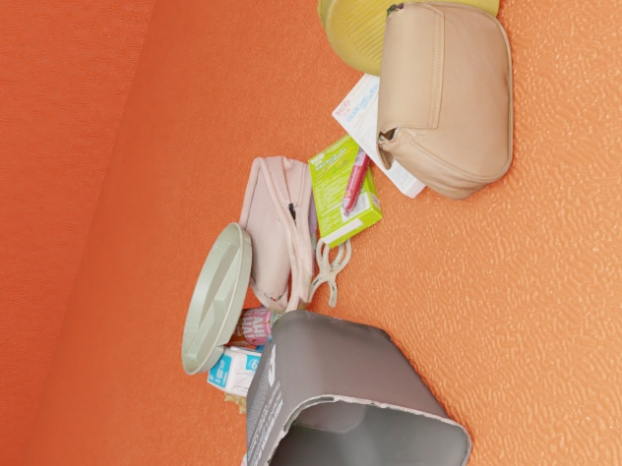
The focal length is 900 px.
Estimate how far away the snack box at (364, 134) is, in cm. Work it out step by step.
Opposite edges: (344, 96), (425, 185)
Physical size ≈ 14.0 cm
Size in pixels = √((425 - 344)² + (185 - 96)²) = 120 px
Depth = focal length × physical size / size in pixels = 900 × 14.0 / 120 = 105.0 cm
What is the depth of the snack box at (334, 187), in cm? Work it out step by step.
Opposite edges: (329, 146), (353, 236)
Physical size ≈ 12.6 cm
Size in pixels = √((353 - 329)² + (236 - 146)²) = 93 px
Depth = focal length × physical size / size in pixels = 900 × 12.6 / 93 = 121.9 cm
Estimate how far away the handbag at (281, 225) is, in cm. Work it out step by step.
Opposite edges: (273, 157), (280, 313)
Physical size ≈ 22.1 cm
Size in pixels = √((280 - 273)² + (313 - 157)²) = 156 px
Depth = focal length × physical size / size in pixels = 900 × 22.1 / 156 = 127.5 cm
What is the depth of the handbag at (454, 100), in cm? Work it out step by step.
Opposite edges: (447, 3), (447, 198)
Physical size ≈ 20.1 cm
Size in pixels = 198 - 3 = 195 px
Depth = focal length × physical size / size in pixels = 900 × 20.1 / 195 = 92.8 cm
